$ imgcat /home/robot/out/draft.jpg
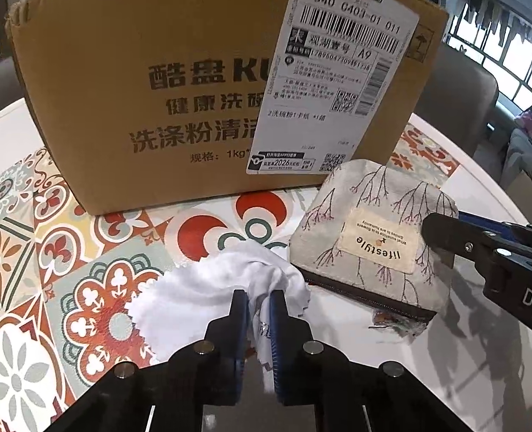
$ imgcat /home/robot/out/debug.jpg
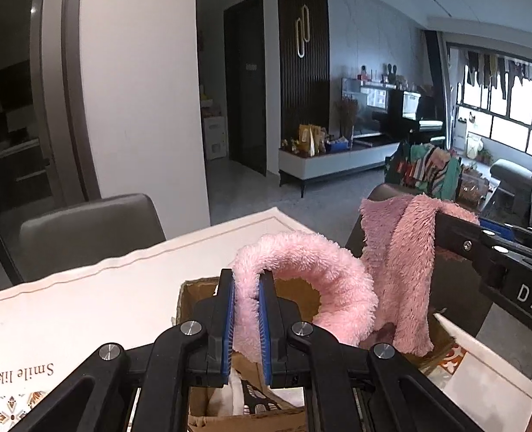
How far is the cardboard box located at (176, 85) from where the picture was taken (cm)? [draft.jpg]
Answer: ~10.1 cm
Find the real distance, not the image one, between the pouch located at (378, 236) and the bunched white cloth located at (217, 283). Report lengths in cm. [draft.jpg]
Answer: ~9.2 cm
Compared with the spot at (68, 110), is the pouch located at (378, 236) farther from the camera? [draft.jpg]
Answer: Yes
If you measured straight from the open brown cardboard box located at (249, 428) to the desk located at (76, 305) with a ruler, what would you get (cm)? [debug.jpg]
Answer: ~40.3 cm
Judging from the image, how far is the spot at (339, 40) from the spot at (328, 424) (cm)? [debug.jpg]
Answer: ~321.6 cm
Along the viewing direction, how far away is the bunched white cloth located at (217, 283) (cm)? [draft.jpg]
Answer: ~12.5 cm
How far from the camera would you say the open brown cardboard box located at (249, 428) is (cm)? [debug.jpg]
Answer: ~14.8 cm
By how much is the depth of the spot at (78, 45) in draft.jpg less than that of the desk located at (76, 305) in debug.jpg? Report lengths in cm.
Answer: 30.8 cm
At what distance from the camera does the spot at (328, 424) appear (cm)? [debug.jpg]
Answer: ~4.5 cm
